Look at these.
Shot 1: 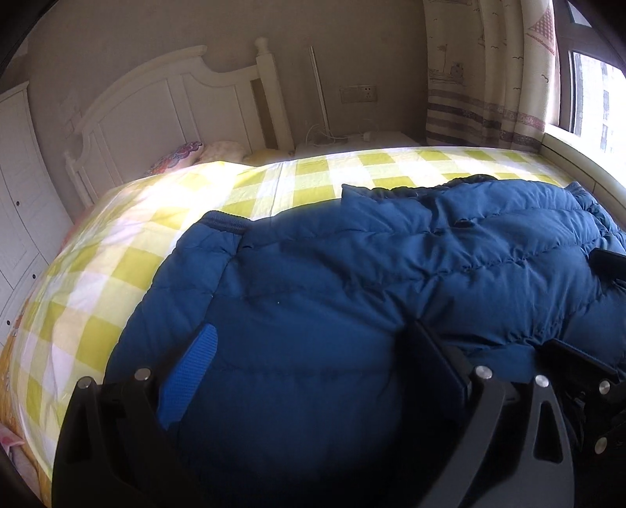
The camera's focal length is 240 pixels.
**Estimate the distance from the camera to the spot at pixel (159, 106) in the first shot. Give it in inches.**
32.8 in

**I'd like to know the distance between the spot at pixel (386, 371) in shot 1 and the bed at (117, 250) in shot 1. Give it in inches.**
13.1 in

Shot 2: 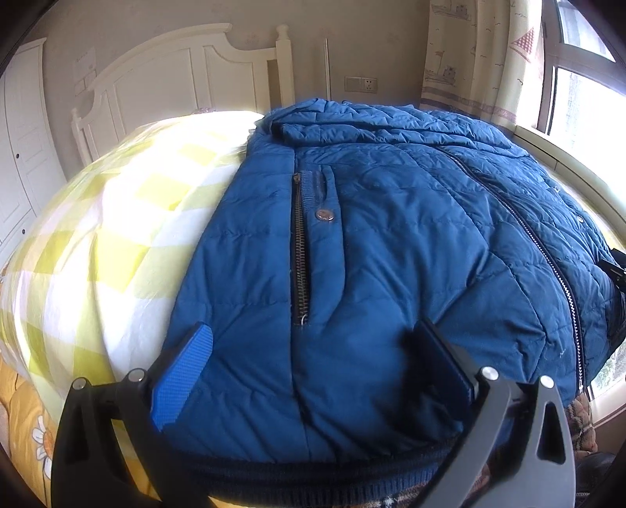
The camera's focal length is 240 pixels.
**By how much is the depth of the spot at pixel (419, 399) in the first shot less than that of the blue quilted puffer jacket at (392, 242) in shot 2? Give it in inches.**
2.1 in

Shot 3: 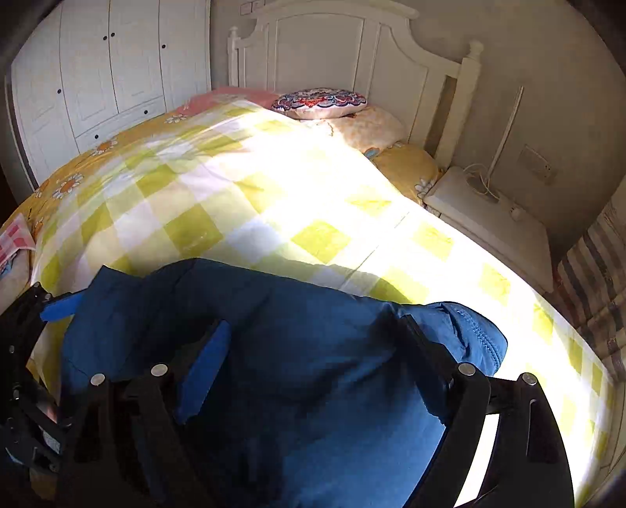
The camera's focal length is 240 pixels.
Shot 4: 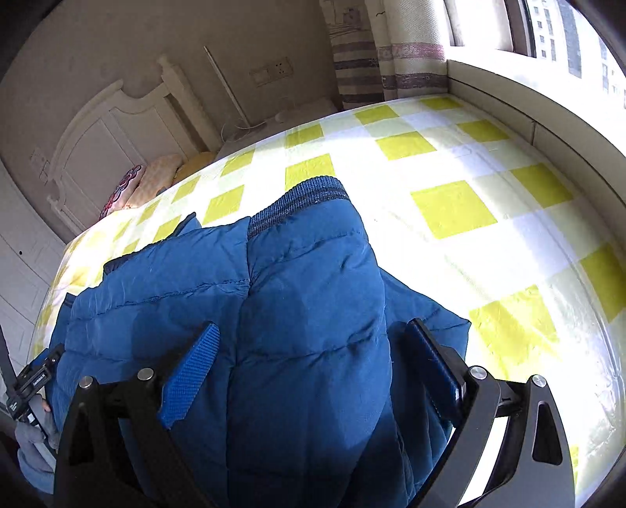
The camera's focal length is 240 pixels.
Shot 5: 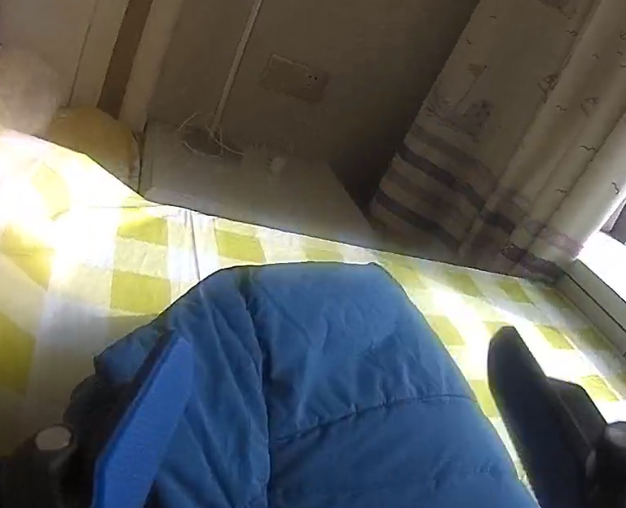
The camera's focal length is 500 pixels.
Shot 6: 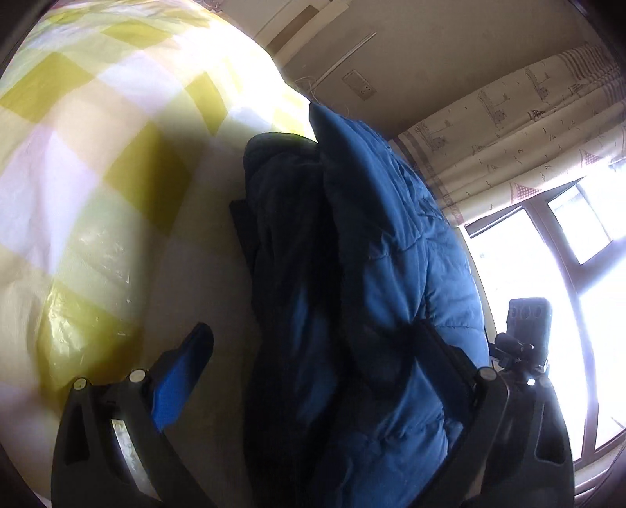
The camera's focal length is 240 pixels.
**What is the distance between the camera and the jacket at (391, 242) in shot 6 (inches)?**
3.9 in

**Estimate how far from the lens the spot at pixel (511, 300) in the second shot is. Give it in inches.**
3.6 in

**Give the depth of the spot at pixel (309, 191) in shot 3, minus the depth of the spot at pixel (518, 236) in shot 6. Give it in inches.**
-22.2 in

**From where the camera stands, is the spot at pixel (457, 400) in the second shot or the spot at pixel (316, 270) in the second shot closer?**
the spot at pixel (457, 400) in the second shot

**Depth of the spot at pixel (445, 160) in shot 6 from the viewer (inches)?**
35.9 in

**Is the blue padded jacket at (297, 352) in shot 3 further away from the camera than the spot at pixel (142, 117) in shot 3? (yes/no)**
no

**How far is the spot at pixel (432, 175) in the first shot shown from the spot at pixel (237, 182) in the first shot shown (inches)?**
13.0 in

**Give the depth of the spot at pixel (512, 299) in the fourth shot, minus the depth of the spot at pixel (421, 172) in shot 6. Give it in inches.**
-34.4 in

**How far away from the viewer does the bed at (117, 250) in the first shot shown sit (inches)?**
9.6 in

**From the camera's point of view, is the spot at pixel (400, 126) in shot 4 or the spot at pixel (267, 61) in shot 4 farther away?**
the spot at pixel (267, 61) in shot 4

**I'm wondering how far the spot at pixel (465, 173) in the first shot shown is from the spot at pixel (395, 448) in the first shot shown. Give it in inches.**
15.2 in

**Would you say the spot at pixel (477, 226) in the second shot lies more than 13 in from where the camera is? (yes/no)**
no

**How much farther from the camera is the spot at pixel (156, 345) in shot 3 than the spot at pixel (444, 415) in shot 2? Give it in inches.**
1.3 in

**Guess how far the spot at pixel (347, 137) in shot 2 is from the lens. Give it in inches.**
11.2 in

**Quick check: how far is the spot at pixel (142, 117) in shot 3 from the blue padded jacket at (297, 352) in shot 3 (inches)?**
83.5 in

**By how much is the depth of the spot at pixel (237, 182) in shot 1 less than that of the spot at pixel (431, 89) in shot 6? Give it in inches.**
20.5 in

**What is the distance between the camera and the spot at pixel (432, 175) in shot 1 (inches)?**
12.4 in

